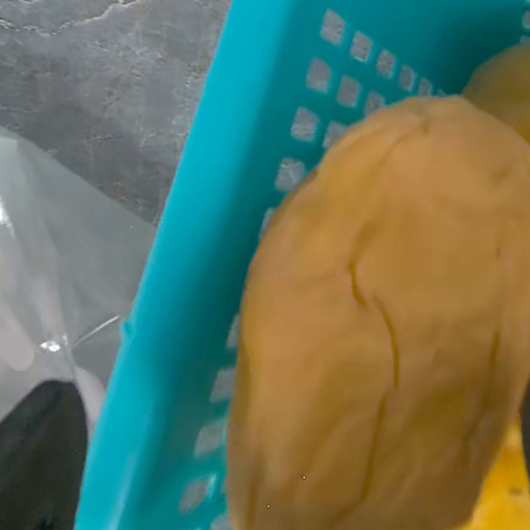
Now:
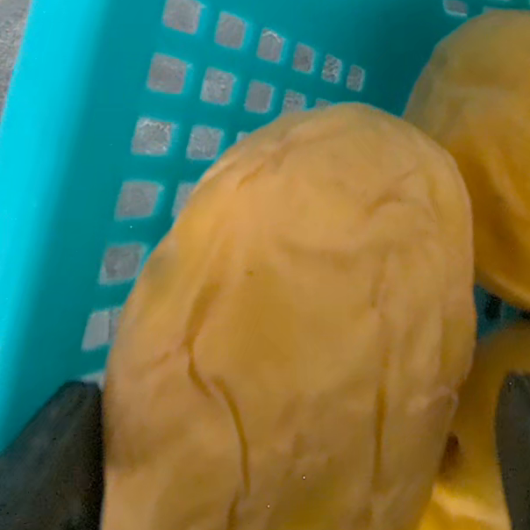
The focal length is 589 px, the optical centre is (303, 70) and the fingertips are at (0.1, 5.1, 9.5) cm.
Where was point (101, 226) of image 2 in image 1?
[264, 194]
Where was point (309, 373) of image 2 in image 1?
[448, 302]
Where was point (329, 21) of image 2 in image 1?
[424, 45]
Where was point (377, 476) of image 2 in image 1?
[486, 398]
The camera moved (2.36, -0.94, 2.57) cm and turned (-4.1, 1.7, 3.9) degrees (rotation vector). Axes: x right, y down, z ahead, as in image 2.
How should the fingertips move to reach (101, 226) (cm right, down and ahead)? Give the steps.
Match in image 1: (264, 194)
Lens distortion: small
Corrected for the turn = (264, 194) rotated by (4.1, -1.7, -3.9) degrees = (254, 154)
Shift in x = 254 - 101 = 153 px
Pixels from centre = 254 - 303 = -49 px
Depth = (focal length × move right - pixels from centre × move ahead) / shift = (589 × 2.36 - (-49) × 2.57) / 153 = (1390.04 - (-125.93)) / 153 = 1515.97 / 153 = 9.9 cm
Right of the camera = (x - centre x) × depth / focal length = (101 - 303) × 9.9 / 589 = -3.4 cm
Down from the camera = (y - centre y) × depth / focal length = (226 - 70) × 9.9 / 589 = 2.6 cm
From the fingertips = (right, down, depth) - fingertips = (-3.4, 2.6, 9.9) - (0.1, 5.1, 9.5) = (-3.5, -2.5, 0.4) cm
Would the fingertips close on that exact spot? no
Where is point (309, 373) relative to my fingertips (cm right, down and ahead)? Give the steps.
Match in image 1: (448, 302)
Lens distortion: small
Corrected for the turn = (448, 302) rotated by (4.1, -1.7, -3.9) degrees = (440, 244)
Shift in x = 440 - 309 = 131 px
Pixels from centre = 440 - 303 = 137 px
Depth = (focal length × move right - pixels from centre × move ahead) / shift = (589 × 2.36 - 137 × 2.57) / 131 = (1390.04 - 352.09) / 131 = 1037.95 / 131 = 7.9 cm
Right of the camera ≈ 0.1 cm
Down from the camera ≈ 3.8 cm
From the fingertips = (right, down, depth) - fingertips = (0.1, 3.8, 7.9) - (0.1, 5.1, 9.5) = (0.0, -1.3, -1.6) cm
Would the fingertips close on that exact spot? no
